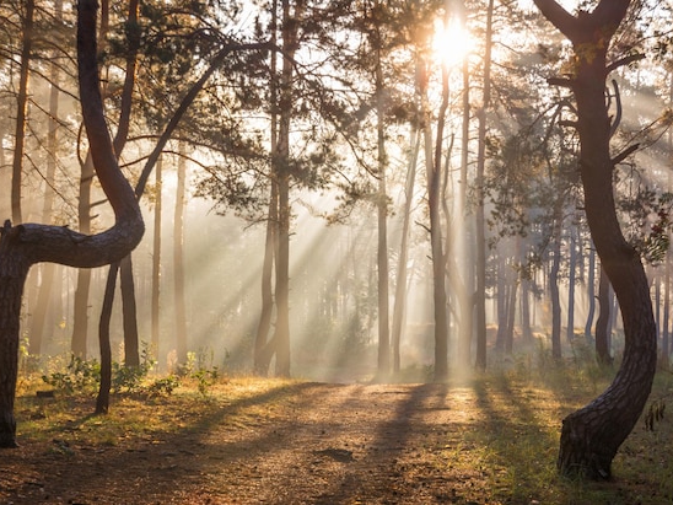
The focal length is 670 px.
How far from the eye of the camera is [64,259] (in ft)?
23.2

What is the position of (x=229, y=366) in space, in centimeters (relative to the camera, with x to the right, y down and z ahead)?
(-569, 605, 3527)

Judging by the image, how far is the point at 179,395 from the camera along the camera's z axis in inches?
503

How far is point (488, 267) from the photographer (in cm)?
5289

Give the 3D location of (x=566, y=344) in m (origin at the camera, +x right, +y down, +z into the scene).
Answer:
(17.60, 7.04, 50.81)

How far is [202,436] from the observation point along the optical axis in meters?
9.36

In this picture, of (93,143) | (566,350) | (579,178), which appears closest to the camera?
(93,143)

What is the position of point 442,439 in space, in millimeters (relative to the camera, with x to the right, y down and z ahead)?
(1592, 2798, 9971)

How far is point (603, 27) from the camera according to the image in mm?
7263

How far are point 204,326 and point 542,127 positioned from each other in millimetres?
24838

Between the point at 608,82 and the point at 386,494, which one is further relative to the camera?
the point at 608,82

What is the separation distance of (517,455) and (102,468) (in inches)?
189

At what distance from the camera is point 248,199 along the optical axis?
14570 millimetres

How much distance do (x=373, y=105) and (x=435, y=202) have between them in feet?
34.7

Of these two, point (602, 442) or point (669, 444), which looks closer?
point (602, 442)

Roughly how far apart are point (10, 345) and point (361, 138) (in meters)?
7.46

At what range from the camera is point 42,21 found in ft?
47.3

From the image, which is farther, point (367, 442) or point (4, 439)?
point (367, 442)

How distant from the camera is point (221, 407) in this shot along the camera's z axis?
12070 mm

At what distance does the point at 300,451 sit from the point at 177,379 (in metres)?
5.64

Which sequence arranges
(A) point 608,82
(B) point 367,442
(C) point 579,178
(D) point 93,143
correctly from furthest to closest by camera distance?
(A) point 608,82
(C) point 579,178
(B) point 367,442
(D) point 93,143

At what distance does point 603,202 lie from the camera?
24.3 ft

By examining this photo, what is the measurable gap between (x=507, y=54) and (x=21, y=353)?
20.7 meters
